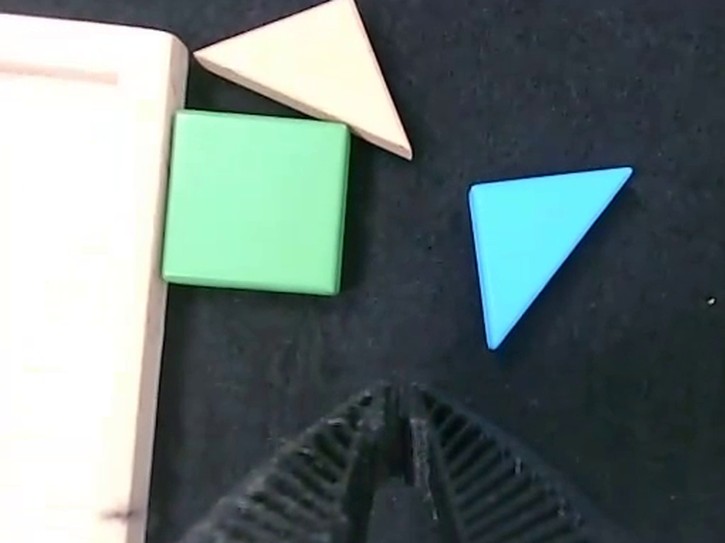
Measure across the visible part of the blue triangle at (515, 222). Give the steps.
Real size ~ 2.5 cm
Edge pixels: (471, 188), (564, 260)
Size in pixels = sqrt((564 - 471)**2 + (260 - 188)**2) = 118 px
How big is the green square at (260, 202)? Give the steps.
Real size ~ 3.6 cm
Edge pixels: (170, 196), (344, 209)
Size in pixels = sqrt((344 - 170)**2 + (209 - 196)**2) = 174 px
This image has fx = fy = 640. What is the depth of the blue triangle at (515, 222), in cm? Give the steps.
Depth = focal length * real size / size in pixels = 640 * 2.5 / 118 = 13.6 cm
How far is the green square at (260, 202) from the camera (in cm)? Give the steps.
Depth = focal length * real size / size in pixels = 640 * 3.6 / 174 = 13.2 cm
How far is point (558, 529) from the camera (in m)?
0.092
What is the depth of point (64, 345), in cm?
13.8
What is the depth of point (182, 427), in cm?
14.0
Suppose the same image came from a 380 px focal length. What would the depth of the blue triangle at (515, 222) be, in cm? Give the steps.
Depth = focal length * real size / size in pixels = 380 * 2.5 / 118 = 8.1 cm
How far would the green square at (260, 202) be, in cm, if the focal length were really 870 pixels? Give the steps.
Depth = focal length * real size / size in pixels = 870 * 3.6 / 174 = 18.0 cm
